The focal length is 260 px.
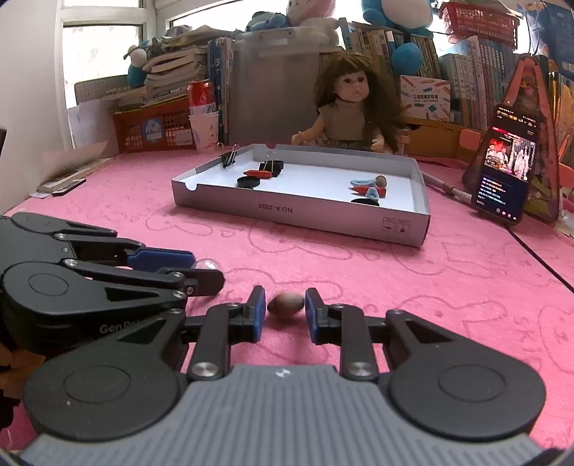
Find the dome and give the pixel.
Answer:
(206, 264)

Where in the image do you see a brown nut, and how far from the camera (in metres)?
(285, 304), 0.156 metres

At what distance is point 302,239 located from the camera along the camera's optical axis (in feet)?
0.84

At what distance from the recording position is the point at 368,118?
470 mm

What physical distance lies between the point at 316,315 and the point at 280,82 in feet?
2.01

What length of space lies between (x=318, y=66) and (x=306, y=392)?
635 millimetres

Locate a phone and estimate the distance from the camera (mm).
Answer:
(507,167), 258 mm

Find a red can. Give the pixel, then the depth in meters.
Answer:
(201, 99), 0.555 meters

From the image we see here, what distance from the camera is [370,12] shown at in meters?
0.45

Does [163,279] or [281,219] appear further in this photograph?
[281,219]

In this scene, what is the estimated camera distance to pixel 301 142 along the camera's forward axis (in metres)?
0.50

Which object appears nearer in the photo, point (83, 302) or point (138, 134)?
point (83, 302)

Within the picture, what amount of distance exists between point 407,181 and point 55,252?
1.443 ft

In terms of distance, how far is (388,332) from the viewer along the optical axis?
0.08 metres

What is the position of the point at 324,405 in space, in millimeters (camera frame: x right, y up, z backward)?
(8, -36, -45)

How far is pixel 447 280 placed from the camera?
0.19m

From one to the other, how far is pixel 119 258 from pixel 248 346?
0.356 ft

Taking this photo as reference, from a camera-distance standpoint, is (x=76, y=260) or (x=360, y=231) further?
(x=360, y=231)

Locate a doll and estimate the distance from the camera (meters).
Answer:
(353, 108), 0.471 meters

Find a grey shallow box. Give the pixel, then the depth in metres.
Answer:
[301, 212], 0.266 metres

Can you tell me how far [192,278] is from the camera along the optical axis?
16.1cm

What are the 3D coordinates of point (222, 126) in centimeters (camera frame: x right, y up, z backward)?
(-15.6, 26.2, -64.4)

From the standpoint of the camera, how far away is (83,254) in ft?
0.45
